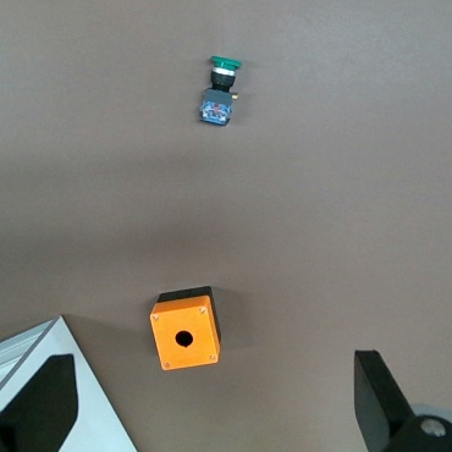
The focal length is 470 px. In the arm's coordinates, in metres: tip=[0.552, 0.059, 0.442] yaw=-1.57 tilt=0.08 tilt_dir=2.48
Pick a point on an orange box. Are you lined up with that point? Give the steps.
Orange box: pixel (186, 330)
Spot straight below the gripper: (252, 173)
Gap right in the picture ≈ -0.081 m
Gap up in the picture ≈ -0.187 m
Picture right, in the arm's axes = (cos(yaw), sin(yaw)) = (cos(-1.57), sin(-1.57)) = (0.001, -1.000)
Picture up, in the arm's axes = (-sin(yaw), cos(yaw)) = (1.000, 0.001)
Move = gap right × picture right + gap up × picture up = -0.081 × (0.001, -1.000) + (-0.187) × (1.000, 0.001) = (-0.187, 0.081) m
Goal = tip + move = (0.552, 0.059) + (-0.187, 0.081) = (0.365, 0.140) m
Distance to move = √((-0.187)² + 0.081²) = 0.204 m
Lined up (within 0.02 m)? 0.204 ≥ 0.02, so no
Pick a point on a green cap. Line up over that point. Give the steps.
Green cap: pixel (221, 61)
Spot straight below the gripper: (252, 173)
Gap right in the picture ≈ -0.034 m
Gap up in the picture ≈ 0.137 m
Picture right, in the arm's axes = (cos(yaw), sin(yaw)) = (cos(-1.57), sin(-1.57)) = (0.001, -1.000)
Picture up, in the arm's axes = (-sin(yaw), cos(yaw)) = (1.000, 0.001)
Move = gap right × picture right + gap up × picture up = -0.034 × (0.001, -1.000) + 0.137 × (1.000, 0.001) = (0.137, 0.034) m
Goal = tip + move = (0.552, 0.059) + (0.137, 0.034) = (0.689, 0.093) m
Distance to move = √(0.137² + 0.034²) = 0.141 m
Lined up to begin with (within 0.02 m)? 0.141 ≥ 0.02, so no
